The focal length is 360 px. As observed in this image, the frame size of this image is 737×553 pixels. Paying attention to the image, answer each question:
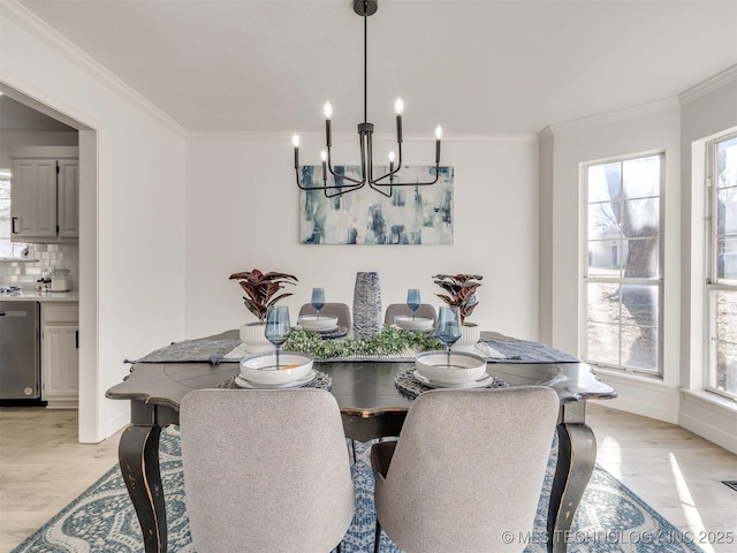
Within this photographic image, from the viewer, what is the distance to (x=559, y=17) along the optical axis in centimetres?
185

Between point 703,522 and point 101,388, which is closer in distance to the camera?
point 703,522

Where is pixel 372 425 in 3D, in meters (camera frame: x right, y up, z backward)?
(0.01, -0.48, -1.15)

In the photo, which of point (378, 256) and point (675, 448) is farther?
point (378, 256)

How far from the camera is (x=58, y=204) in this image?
3004 mm

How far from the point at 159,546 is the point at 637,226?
3708 mm

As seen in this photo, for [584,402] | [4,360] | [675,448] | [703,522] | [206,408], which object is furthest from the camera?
[4,360]

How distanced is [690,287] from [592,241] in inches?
30.8

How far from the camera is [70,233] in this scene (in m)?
3.03

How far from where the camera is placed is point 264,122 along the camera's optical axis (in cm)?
322

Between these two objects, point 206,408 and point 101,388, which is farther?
point 101,388

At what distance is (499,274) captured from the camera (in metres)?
3.58

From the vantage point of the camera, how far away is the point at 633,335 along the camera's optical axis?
9.90 feet

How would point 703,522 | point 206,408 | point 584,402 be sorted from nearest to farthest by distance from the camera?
point 206,408, point 584,402, point 703,522

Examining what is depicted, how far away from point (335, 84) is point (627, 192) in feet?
8.42

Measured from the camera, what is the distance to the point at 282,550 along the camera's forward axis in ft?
3.13

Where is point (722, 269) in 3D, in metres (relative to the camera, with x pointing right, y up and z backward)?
(2.50, 0.05, -2.52)

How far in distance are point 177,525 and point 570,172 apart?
3.76 meters

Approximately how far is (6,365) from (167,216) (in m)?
1.69

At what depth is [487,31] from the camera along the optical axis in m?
1.96

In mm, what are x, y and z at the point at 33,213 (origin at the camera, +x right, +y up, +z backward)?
(-2814, 528, -3004)

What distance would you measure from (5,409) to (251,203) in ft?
8.53

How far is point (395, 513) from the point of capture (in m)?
1.05
